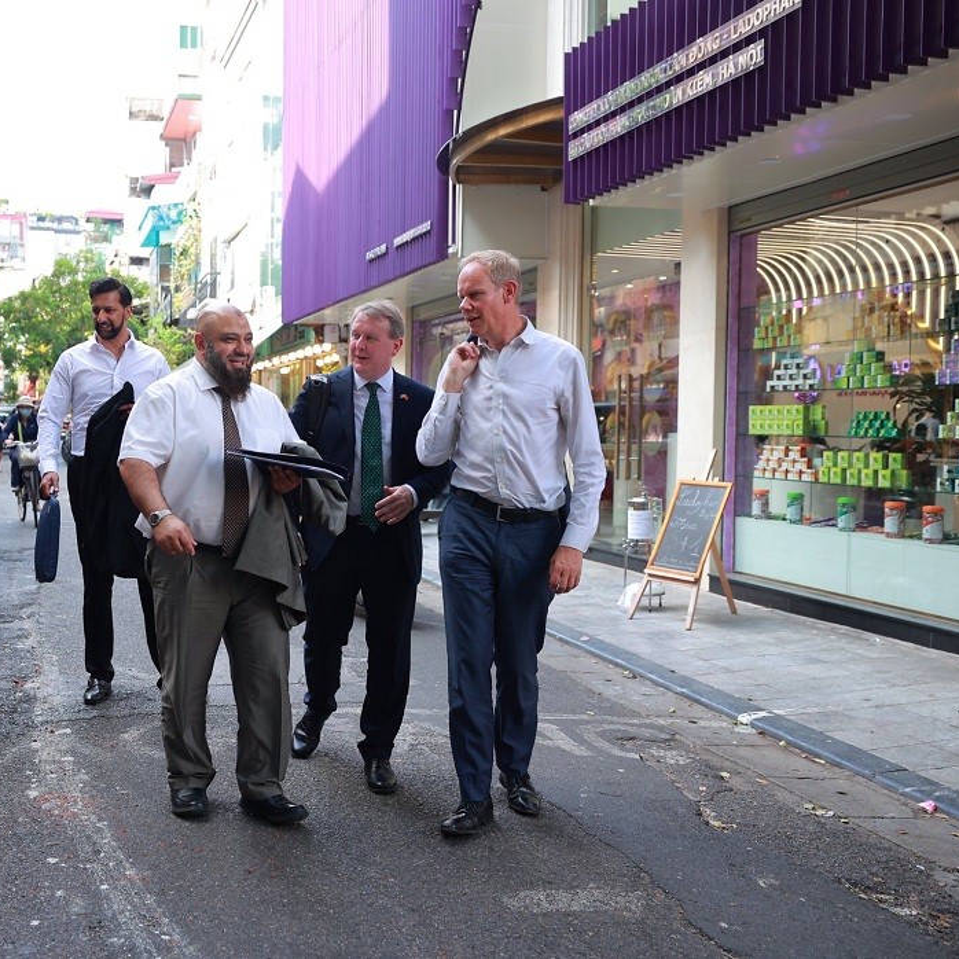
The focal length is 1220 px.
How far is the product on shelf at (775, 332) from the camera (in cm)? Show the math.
Opposite edges: (754, 338), (797, 338)
Real size: about 37.7 cm
Apparent size = 797 - 754 = 43 px
Distance from the camera = focal length * real size / apparent size = 1220 * 37.7 / 43 = 1069.6 cm
